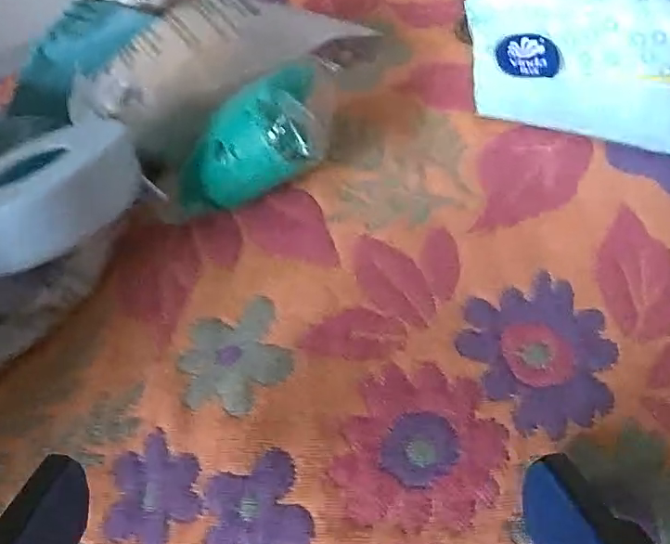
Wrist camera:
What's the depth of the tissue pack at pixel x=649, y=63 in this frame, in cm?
approx. 13.9 centimeters
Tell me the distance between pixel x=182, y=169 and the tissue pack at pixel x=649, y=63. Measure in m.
approx. 0.147 meters
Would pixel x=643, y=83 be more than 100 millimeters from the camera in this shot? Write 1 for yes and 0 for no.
1
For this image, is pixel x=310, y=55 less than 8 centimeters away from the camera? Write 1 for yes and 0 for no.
0
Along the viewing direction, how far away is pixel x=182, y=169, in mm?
approx. 178 millimeters
